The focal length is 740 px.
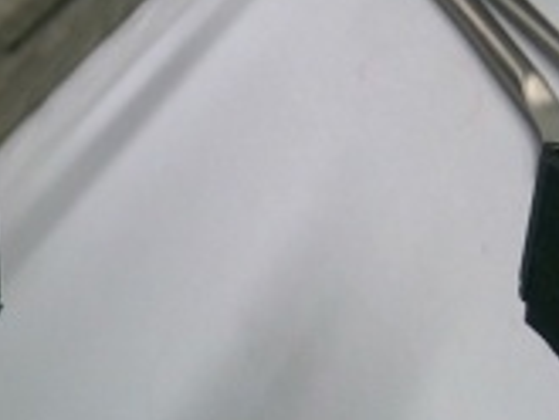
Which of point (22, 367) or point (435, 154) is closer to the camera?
point (22, 367)

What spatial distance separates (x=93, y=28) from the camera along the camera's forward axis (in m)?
0.23

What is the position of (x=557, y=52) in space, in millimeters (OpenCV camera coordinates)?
(93, -54, 256)

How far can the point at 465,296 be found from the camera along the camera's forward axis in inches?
8.14

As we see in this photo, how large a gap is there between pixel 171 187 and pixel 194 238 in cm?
1.8

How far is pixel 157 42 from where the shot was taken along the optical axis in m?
0.24

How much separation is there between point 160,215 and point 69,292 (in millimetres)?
34

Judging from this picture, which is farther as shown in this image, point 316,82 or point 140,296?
point 316,82

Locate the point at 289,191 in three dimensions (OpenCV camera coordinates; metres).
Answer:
(0.002, -0.006, 0.217)

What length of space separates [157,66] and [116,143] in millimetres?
34

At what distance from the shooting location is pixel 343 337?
19.6cm

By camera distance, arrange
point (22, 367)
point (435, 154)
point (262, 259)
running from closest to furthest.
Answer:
point (22, 367) → point (262, 259) → point (435, 154)

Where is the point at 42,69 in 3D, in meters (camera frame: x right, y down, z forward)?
(-0.071, -0.042, 0.211)

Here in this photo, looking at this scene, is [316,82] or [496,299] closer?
[496,299]

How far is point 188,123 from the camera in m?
0.23

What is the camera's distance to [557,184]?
0.310 feet

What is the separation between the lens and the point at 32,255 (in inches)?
7.71

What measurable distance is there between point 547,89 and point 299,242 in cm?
10.0

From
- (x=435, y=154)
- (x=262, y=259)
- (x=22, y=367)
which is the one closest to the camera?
(x=22, y=367)

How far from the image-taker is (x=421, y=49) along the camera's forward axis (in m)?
0.26

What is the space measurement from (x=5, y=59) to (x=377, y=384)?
129 mm

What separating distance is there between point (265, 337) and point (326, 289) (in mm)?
22

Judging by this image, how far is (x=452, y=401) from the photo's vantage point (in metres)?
0.19
